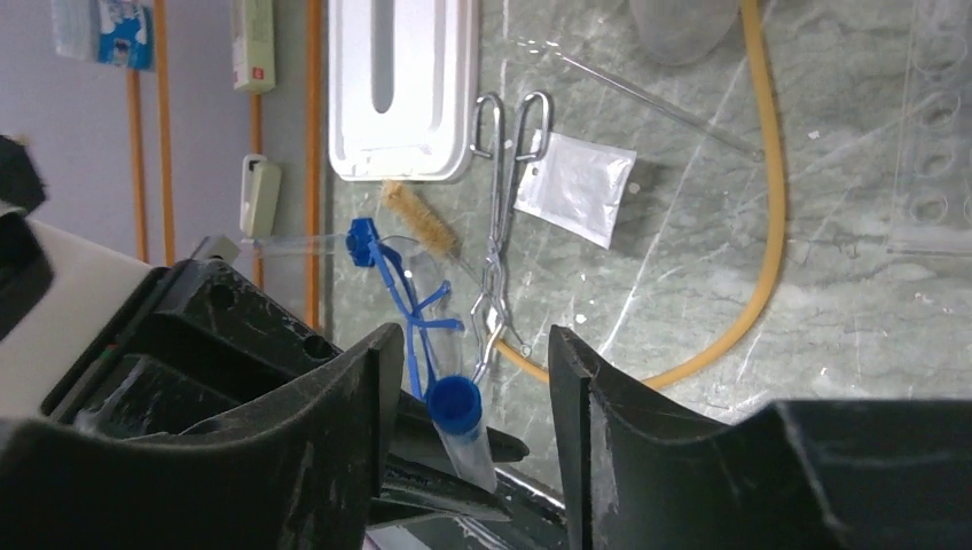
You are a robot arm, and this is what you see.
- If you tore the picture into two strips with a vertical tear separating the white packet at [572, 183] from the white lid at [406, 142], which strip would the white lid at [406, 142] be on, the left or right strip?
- left
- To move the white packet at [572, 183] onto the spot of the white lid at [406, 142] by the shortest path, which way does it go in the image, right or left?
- left
